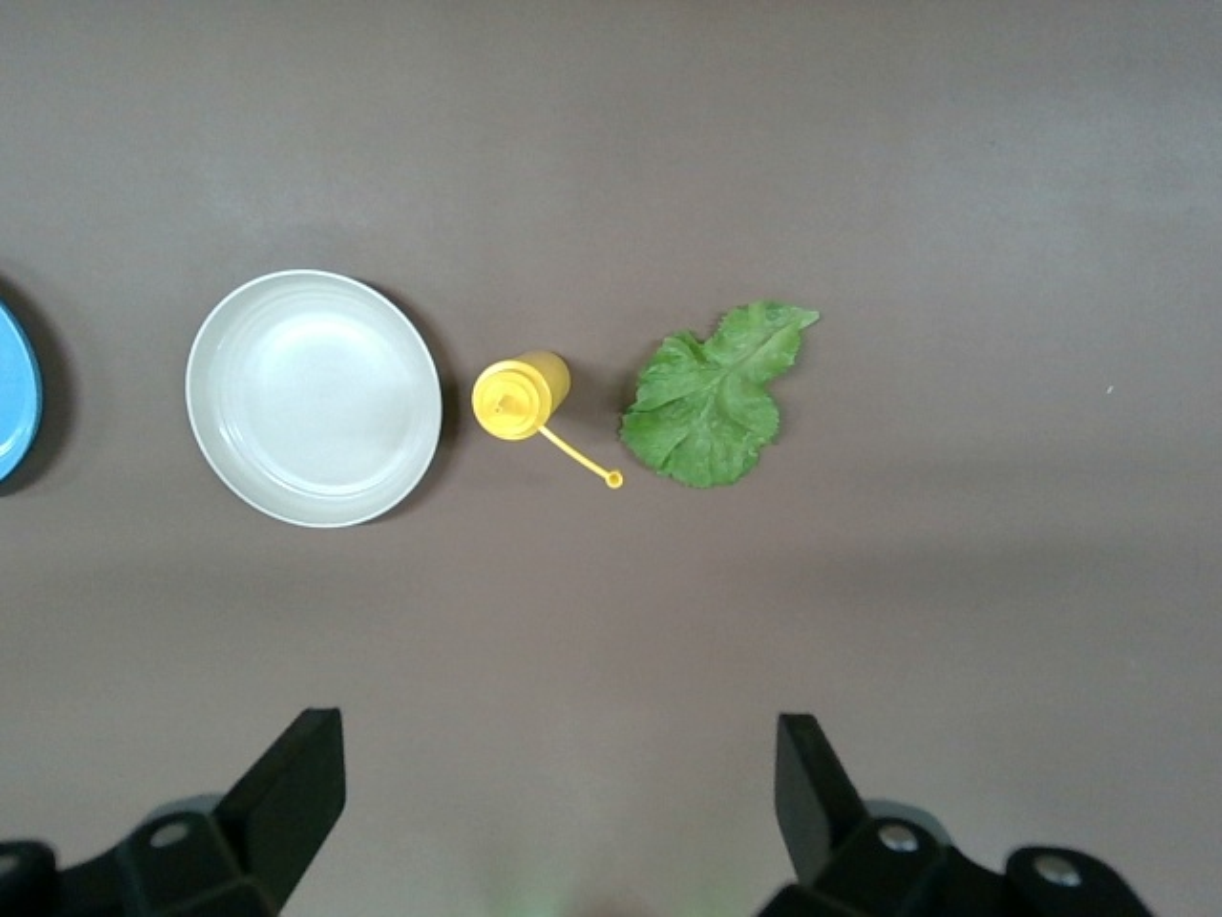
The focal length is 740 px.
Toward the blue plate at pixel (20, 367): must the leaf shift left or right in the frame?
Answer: left
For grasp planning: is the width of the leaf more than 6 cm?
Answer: yes
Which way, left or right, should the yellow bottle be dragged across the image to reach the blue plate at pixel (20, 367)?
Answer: left
